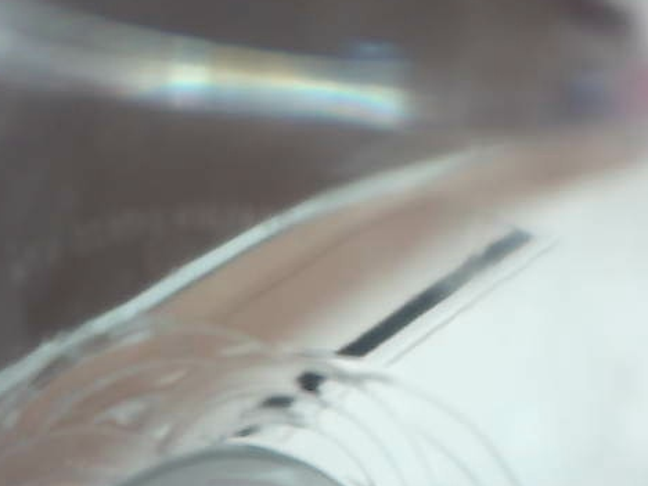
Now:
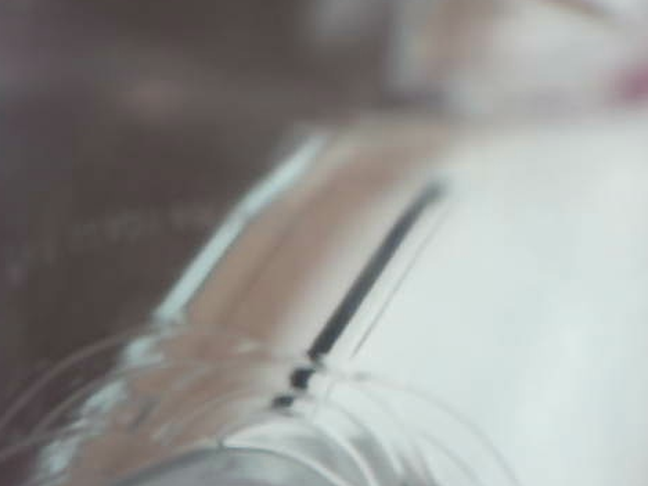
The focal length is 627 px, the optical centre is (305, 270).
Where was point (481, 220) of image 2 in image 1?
[540, 297]
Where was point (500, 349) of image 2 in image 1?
[533, 402]
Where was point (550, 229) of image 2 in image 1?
[598, 327]
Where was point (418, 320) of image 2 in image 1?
[466, 354]
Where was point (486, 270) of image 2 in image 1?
[536, 338]
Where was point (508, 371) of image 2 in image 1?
[536, 421]
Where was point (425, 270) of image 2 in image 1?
[482, 317]
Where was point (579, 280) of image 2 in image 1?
[612, 375]
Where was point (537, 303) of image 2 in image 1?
[573, 380]
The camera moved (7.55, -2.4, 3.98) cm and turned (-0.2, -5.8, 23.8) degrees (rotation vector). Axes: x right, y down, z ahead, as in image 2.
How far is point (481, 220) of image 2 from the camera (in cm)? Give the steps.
In image 1: (540, 297)
Lens distortion: small
Without the rotation = (540, 297) rotated by (0.2, 5.8, -23.8) degrees = (604, 181)
Disparity in x = 604 − 481 = 123 px
Pixels from centre = 604 − 305 = 299 px
Depth = (focal length × move right − pixels from centre × move ahead) / disparity = (627 × 7.55 − 299 × 3.98) / 123 = (4733.85 − 1190.02) / 123 = 3543.83 / 123 = 28.8 cm
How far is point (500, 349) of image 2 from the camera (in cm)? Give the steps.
In image 1: (533, 402)
Lens distortion: small
Without the rotation = (533, 402) rotated by (0.2, 5.8, -23.8) degrees = (642, 285)
Disparity in x = 642 − 500 = 142 px
Pixels from centre = 642 − 305 = 337 px
Depth = (focal length × move right − pixels from centre × move ahead) / disparity = (627 × 7.55 − 337 × 3.98) / 142 = (4733.85 − 1341.26) / 142 = 3392.59 / 142 = 23.9 cm
